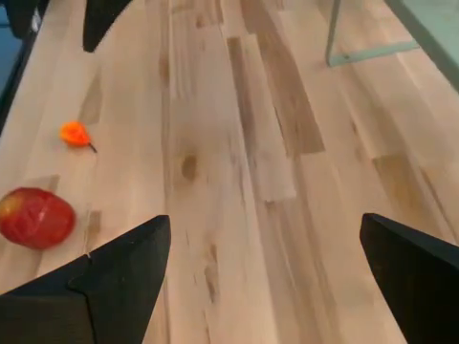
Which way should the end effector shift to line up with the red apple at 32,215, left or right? Left.
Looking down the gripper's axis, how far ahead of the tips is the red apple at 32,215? 151 millimeters more.
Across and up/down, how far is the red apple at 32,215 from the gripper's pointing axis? The gripper should go 201 millimeters left and 78 millimeters down.
